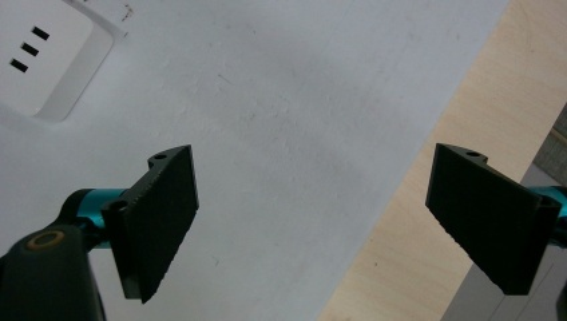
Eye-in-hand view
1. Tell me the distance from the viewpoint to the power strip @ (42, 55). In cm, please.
21.0 cm.
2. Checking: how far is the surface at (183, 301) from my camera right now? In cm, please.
24.7 cm.
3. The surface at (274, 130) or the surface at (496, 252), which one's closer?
The surface at (496, 252).
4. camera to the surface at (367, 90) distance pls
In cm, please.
25.8 cm.
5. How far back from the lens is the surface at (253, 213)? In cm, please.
25.2 cm.
